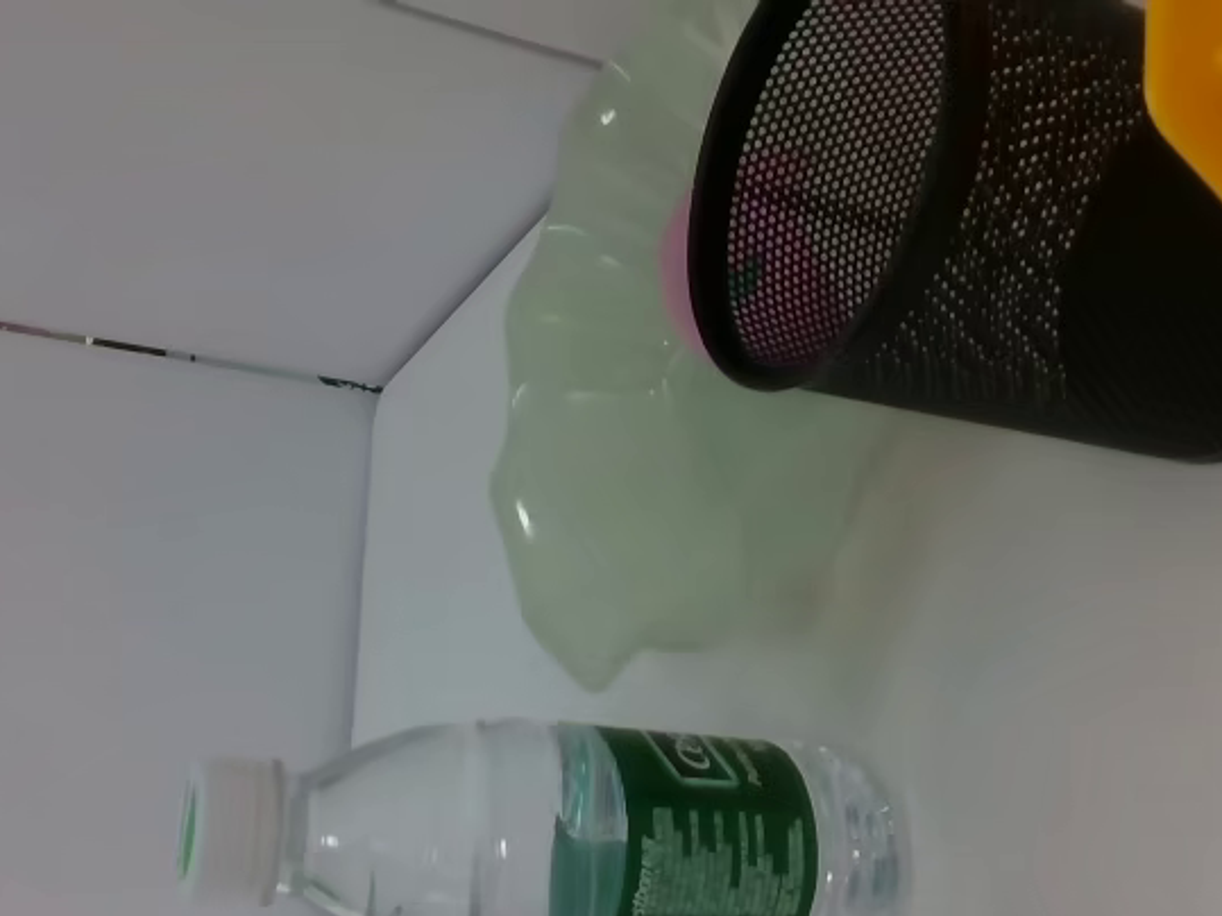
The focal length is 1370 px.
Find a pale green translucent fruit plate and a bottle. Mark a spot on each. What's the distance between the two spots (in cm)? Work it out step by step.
Pale green translucent fruit plate: pixel (672, 499), depth ≈ 47.1 cm
Bottle: pixel (495, 844), depth ≈ 31.4 cm
Difference in the image plane ≈ 9.9 cm
Depth difference = 47.1 − 31.4 = 15.7 cm
Total distance = √(difference in the image plane² + depth difference²) = √(9.9² + 15.7²) = 18.6 cm
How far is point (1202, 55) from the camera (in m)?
0.144
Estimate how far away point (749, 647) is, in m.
0.436
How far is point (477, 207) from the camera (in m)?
0.664
